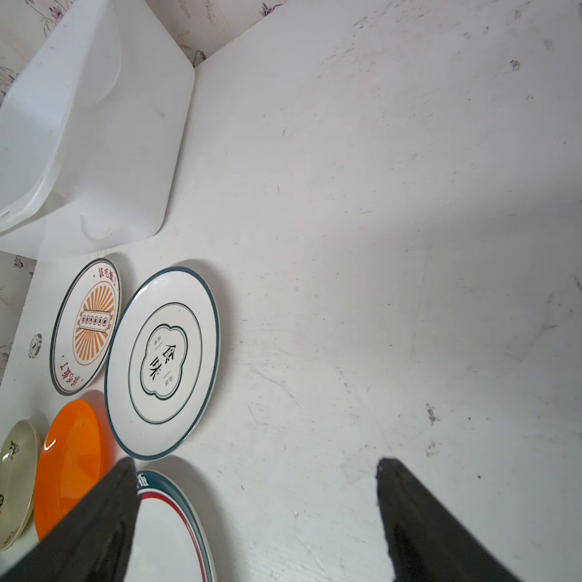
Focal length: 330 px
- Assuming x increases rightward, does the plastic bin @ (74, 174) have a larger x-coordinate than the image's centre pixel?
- No.
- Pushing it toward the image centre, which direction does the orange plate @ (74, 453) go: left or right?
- Right.
